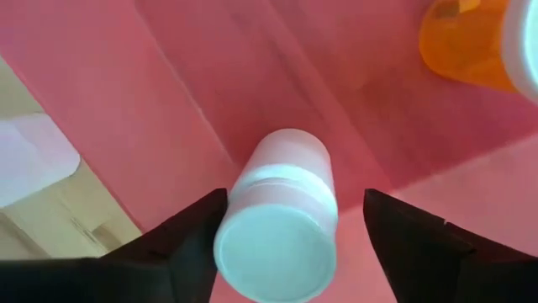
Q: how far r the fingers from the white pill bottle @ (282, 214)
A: The distance from the fingertips to the white pill bottle @ (282, 214) is 3 cm.
